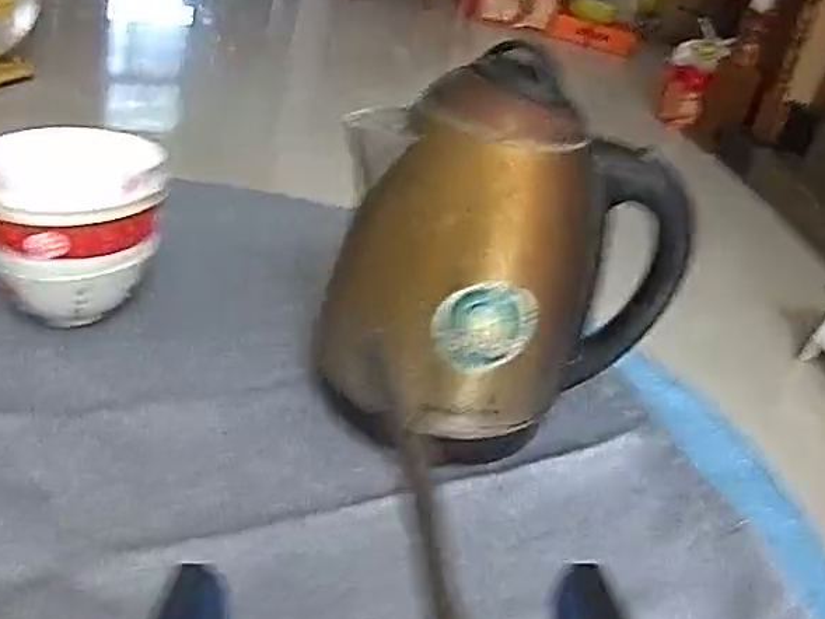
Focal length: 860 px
Would you say the kettle located at column 476, row 270 is wider than 29 cm? It may not be in the frame, in which case answer N/A.
Nope.
